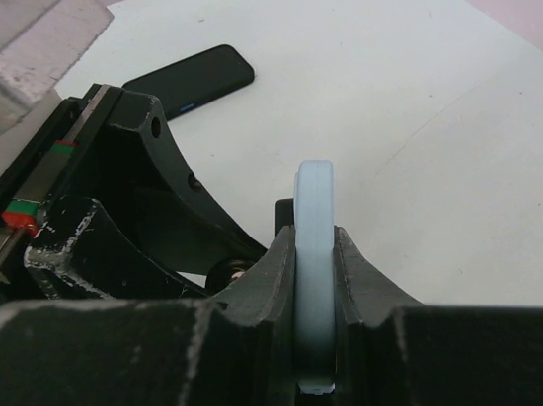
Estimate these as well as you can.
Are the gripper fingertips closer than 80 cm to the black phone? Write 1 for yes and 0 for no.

1

